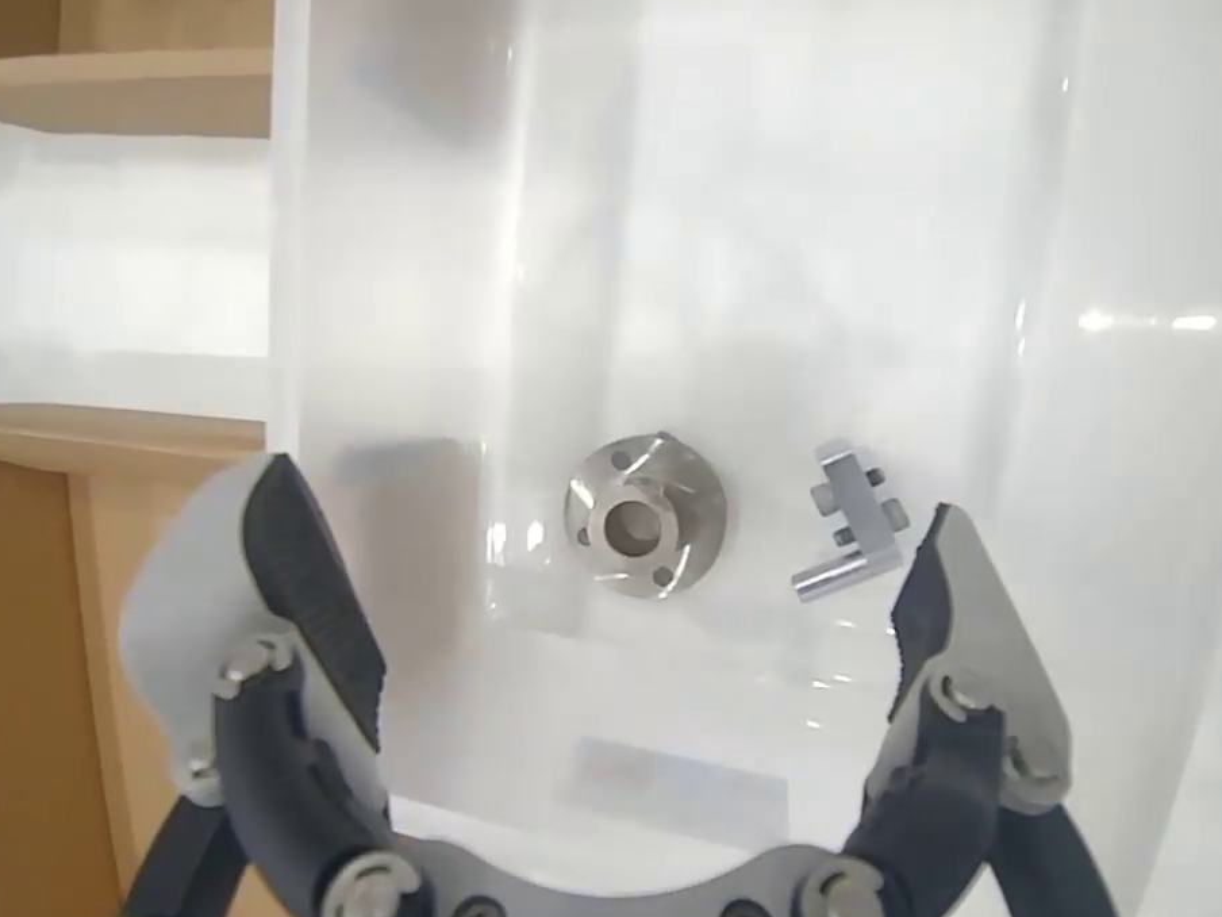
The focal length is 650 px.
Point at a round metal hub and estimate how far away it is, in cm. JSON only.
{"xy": [642, 507], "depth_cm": 20.5}
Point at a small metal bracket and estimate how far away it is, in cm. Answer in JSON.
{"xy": [853, 492], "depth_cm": 19.2}
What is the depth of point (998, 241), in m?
0.186
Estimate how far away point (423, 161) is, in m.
0.186
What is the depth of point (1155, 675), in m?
0.193
